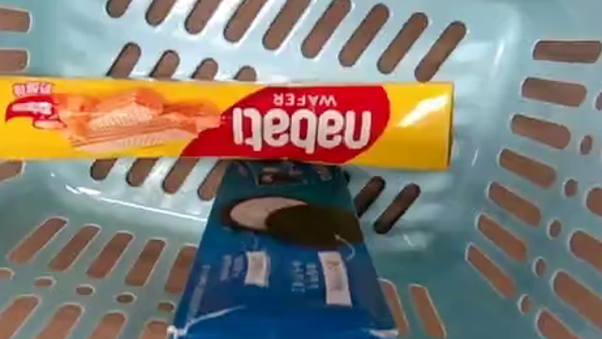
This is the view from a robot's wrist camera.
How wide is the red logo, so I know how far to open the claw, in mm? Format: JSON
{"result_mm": 27}
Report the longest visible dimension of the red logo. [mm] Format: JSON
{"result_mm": 65}
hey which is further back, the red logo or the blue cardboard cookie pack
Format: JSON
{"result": "red logo"}
